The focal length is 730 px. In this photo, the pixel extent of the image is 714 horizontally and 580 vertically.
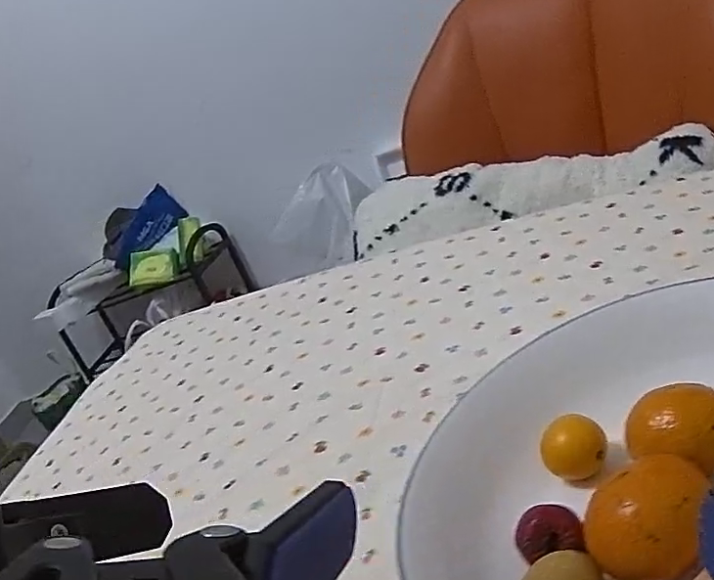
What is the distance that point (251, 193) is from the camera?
6.594 ft

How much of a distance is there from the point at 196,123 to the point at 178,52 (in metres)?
0.20

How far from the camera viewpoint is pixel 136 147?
2.04 m

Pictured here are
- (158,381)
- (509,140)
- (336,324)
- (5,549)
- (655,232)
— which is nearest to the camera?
(5,549)

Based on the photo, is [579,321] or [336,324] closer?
[579,321]

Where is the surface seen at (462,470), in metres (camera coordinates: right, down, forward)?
(0.038, 0.067, 0.265)

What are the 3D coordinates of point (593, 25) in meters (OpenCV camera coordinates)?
(0.259, -0.308, 0.770)

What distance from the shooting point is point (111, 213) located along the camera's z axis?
2125 mm

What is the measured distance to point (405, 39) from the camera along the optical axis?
1.69 metres

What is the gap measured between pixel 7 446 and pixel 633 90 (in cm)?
267.1

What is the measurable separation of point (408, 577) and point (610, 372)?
0.422 feet

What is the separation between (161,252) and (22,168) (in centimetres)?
68.5

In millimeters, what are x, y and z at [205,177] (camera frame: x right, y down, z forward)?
(-435, -314, 2029)

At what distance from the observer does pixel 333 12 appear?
1.71 m

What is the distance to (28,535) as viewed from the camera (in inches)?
6.32

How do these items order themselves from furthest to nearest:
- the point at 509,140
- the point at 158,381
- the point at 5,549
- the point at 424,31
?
1. the point at 424,31
2. the point at 509,140
3. the point at 158,381
4. the point at 5,549

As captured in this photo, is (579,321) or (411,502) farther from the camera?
(579,321)

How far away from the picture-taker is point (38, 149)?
7.057 feet

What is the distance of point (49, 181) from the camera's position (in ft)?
7.20

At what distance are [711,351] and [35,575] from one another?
26.5 cm

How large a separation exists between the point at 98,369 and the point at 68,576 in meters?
2.35

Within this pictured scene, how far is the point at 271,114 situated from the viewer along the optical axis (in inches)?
74.17

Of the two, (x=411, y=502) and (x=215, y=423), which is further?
(x=215, y=423)
